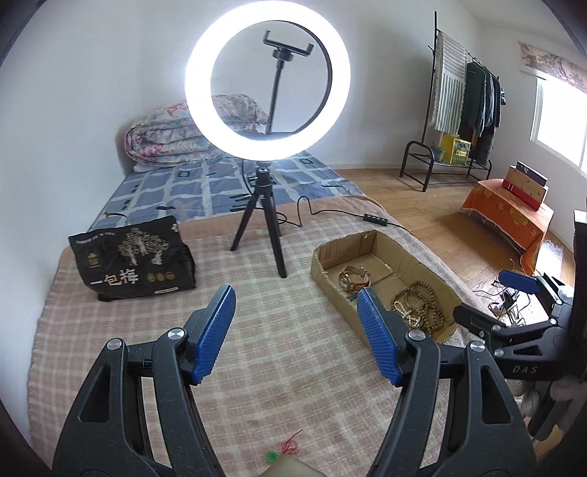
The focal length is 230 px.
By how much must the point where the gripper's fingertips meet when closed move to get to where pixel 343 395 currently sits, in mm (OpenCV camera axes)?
(66, 185, 108)

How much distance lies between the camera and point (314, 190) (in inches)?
30.65

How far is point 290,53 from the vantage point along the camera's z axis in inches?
9.48

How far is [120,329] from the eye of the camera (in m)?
0.279

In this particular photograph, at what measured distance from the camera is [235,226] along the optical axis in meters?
0.551

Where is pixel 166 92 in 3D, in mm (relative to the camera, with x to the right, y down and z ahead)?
(-833, -906, 1100)

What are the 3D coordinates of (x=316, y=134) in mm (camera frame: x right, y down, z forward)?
(38, -163, 355)

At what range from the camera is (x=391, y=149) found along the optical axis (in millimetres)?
1981

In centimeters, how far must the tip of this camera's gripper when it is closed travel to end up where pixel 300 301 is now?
26.0

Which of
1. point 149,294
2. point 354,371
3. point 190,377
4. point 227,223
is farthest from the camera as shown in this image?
point 227,223

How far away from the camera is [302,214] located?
2.016 feet

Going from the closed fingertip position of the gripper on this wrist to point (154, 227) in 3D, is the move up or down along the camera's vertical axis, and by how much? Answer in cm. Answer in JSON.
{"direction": "up", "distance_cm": 4.1}

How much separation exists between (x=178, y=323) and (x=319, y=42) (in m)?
0.493

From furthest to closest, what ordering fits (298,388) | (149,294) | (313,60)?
(313,60) > (149,294) > (298,388)

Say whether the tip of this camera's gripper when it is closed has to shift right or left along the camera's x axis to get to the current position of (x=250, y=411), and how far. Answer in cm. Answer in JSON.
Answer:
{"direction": "left", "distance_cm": 5.5}

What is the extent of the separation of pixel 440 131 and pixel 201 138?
2113 mm

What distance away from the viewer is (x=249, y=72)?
1.251m

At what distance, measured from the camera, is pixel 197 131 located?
3.127ft

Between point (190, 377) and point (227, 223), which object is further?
point (227, 223)

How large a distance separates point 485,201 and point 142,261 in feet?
6.119

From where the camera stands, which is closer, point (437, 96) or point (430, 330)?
point (430, 330)

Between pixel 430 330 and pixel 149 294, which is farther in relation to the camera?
pixel 149 294

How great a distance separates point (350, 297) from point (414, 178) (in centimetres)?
181.6

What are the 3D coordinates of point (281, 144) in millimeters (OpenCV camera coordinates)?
(-21, -138, 340)

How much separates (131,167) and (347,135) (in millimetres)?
1638

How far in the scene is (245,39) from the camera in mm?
1087

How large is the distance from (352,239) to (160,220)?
0.349 m
